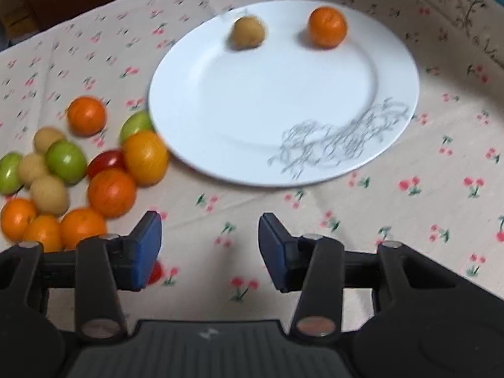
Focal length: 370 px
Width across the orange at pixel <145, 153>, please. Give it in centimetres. 2.8 centimetres.
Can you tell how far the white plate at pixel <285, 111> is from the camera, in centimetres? 25.7 centimetres.
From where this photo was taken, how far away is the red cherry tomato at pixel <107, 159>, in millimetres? 247 millimetres.
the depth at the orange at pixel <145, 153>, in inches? 9.1 inches.
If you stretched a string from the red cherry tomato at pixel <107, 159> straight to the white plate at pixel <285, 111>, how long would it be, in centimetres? 12.9 centimetres.
